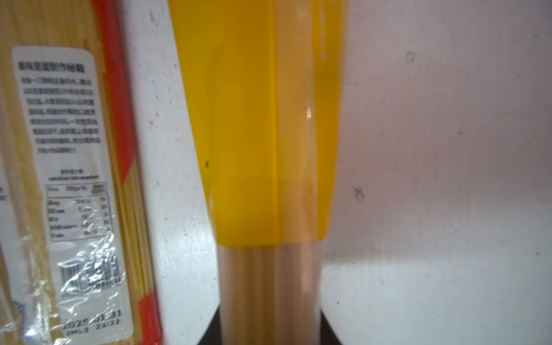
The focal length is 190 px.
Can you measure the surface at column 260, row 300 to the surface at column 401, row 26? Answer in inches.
That's roughly 5.1 inches.
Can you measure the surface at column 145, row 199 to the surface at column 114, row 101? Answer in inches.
That's roughly 2.3 inches.
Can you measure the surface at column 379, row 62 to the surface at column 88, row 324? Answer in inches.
That's roughly 8.6 inches.
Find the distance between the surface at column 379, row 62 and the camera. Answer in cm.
9.8 centimeters or so.
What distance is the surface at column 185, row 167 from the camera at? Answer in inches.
It's about 4.8 inches away.
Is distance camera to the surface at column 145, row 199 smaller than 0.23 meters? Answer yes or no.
yes
